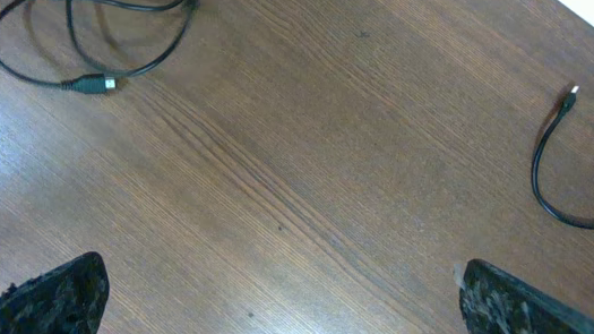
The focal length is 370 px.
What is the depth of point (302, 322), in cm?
39.3
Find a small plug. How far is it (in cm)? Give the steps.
Location: (93, 84)
Endpoints: (61, 83), (115, 83)
Apparent span = 115 − 61 = 54 px
True span ≈ 6.1 cm
Distance = focal length × true span ÷ apparent span = 370 × 6.1 ÷ 54 = 41.8 cm
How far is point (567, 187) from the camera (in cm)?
42.7
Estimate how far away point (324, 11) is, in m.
0.436
